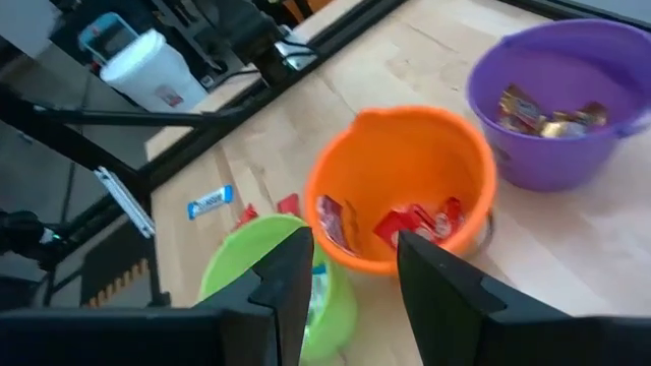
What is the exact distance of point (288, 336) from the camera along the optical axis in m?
0.068

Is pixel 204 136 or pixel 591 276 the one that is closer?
pixel 591 276

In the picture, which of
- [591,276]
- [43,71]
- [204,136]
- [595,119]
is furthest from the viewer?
[43,71]

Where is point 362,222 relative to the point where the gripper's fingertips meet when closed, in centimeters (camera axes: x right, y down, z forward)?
(3.3, 2.4, 27.7)

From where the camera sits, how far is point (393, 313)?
35.6cm

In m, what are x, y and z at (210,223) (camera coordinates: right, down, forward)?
(-0.196, 0.063, 0.554)

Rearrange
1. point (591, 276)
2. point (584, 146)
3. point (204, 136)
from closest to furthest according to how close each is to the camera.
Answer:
point (584, 146) < point (591, 276) < point (204, 136)

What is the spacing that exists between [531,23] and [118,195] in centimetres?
74.0

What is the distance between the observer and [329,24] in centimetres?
69.7

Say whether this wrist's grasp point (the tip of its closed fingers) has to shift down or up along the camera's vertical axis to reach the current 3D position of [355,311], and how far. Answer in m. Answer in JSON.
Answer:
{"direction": "down", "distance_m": 0.121}

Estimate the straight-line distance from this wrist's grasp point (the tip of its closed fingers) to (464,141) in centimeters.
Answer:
22.3

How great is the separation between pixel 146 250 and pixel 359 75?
49.4cm

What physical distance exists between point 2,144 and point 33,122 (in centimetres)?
455.5

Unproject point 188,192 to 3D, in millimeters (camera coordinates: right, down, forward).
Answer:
(-260, 13, 622)

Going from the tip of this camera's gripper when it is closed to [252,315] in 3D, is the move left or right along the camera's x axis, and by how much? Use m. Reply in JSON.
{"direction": "left", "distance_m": 0.021}

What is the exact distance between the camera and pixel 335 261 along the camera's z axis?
29.5 centimetres

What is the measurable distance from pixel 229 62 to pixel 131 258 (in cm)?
163.7

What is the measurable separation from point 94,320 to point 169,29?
9.175 ft

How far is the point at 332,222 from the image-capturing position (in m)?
0.328

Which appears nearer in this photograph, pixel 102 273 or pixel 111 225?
pixel 111 225

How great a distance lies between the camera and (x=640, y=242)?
0.298 metres

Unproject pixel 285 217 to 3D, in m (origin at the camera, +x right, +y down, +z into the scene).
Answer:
(-0.042, 0.032, 0.338)

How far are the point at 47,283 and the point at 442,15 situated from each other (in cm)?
277.2

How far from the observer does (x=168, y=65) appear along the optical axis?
2.024m

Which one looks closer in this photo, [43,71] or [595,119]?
[595,119]

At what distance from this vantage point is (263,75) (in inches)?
25.07

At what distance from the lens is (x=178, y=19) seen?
7.666ft
